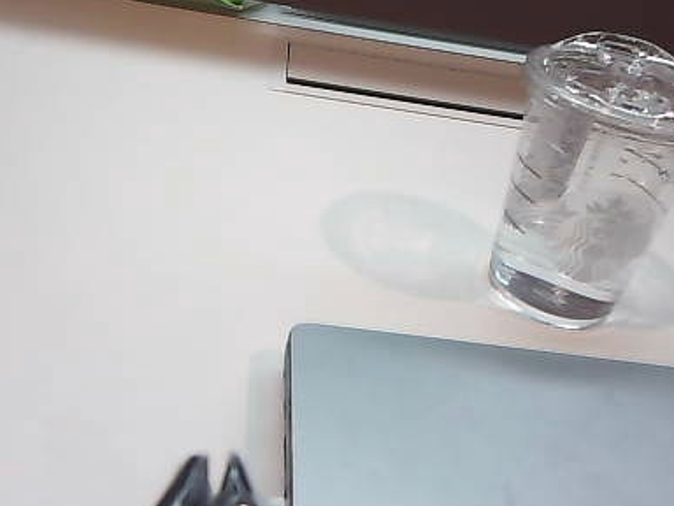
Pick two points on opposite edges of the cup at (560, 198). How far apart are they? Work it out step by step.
Actual size ~ 14.3 cm
Opposite edges: (496, 293), (663, 49)
Size in the image = sqrt((663 - 496)**2 + (293 - 49)**2) = 296 px
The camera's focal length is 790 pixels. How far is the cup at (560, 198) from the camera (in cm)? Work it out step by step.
Distance from the camera = focal length * actual size / size in the image = 790 * 14.3 / 296 = 38.2 cm
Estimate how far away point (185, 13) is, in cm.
71.8
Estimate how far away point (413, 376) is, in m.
0.322
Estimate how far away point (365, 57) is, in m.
0.692
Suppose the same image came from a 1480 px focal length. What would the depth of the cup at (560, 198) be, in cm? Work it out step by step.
Distance from the camera = focal length * actual size / size in the image = 1480 * 14.3 / 296 = 71.5 cm
